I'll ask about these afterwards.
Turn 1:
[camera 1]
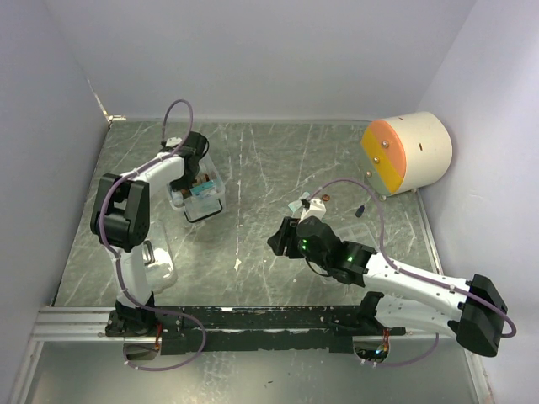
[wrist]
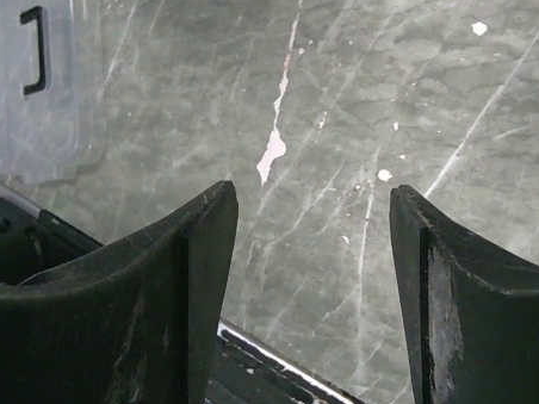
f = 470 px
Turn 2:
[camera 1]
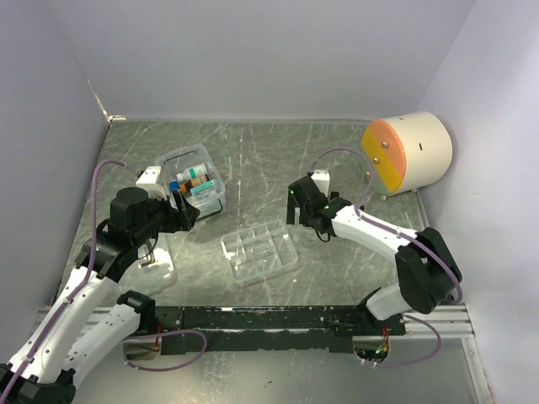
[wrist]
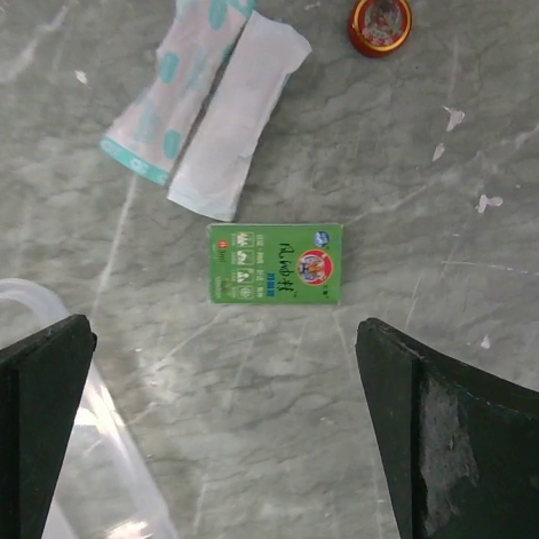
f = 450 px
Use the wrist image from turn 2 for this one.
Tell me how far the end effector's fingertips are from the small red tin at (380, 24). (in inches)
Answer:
5.5 in away.
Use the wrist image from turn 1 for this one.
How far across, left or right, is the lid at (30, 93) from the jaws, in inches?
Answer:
10.6 in left, approximately.
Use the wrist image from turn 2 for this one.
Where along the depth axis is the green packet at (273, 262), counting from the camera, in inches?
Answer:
Roughly 7.9 in from the viewpoint.
